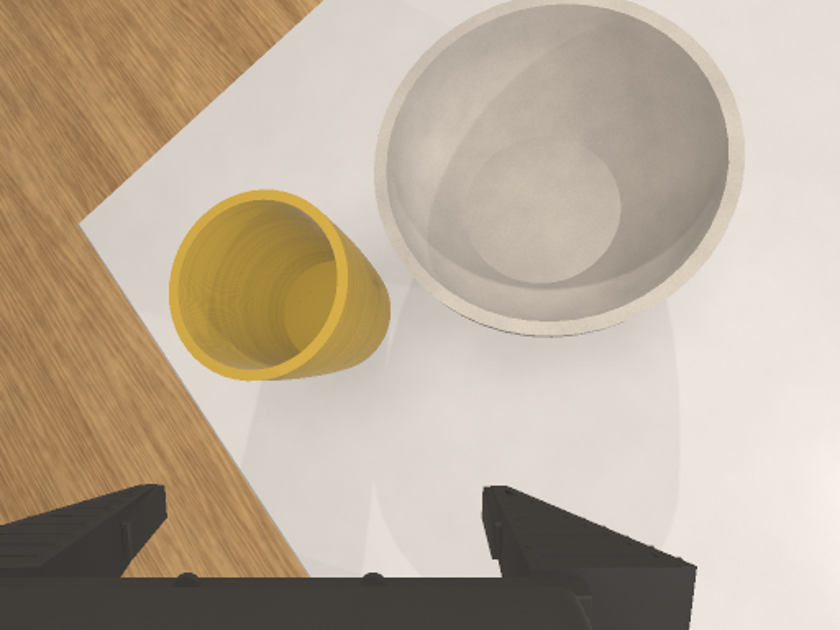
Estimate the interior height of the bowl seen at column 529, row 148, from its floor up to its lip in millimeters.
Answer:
57
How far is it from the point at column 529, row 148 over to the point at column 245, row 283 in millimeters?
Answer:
147
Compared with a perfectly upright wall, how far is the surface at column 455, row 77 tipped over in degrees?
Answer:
10
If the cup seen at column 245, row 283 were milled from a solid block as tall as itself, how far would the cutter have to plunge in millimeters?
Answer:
77
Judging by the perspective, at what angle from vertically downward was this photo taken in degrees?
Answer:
13
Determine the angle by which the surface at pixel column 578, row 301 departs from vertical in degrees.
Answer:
35
